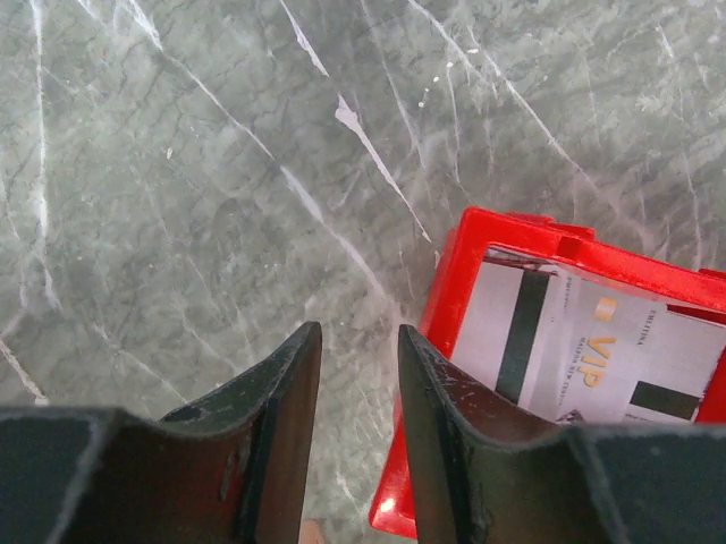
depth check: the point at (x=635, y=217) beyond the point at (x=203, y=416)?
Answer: yes
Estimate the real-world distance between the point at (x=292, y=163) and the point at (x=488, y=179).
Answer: 95 millimeters
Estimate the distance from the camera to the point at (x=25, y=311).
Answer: 235 millimeters
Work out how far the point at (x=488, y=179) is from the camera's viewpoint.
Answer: 214 millimeters
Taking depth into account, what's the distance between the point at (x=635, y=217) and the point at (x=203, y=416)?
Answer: 219 millimeters
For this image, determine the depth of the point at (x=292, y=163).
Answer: 217 millimeters
